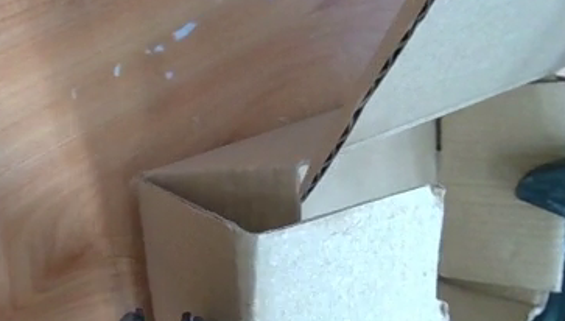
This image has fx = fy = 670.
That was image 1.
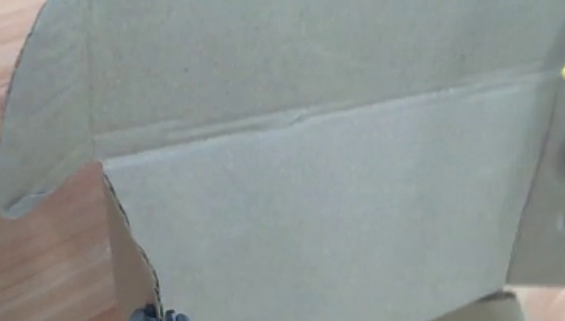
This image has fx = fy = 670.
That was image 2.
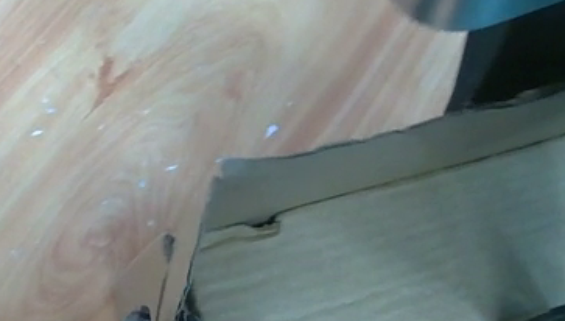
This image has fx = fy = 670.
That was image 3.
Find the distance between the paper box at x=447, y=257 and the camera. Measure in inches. 7.2
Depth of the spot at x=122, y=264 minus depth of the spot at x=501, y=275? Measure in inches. 2.4
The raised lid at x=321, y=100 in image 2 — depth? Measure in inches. 7.5
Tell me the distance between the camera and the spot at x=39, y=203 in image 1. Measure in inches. 6.1
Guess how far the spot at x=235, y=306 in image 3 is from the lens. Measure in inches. 6.3
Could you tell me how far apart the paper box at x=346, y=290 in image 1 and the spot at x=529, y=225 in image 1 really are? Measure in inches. 6.5
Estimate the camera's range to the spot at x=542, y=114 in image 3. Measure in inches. 7.8
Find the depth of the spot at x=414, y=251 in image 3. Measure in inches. 7.1
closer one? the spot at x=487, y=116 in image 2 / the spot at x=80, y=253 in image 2 spot at x=487, y=116 in image 2
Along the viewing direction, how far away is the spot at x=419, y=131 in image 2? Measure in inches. 8.6
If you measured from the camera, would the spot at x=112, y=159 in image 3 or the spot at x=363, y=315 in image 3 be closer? spot at x=363, y=315 in image 3
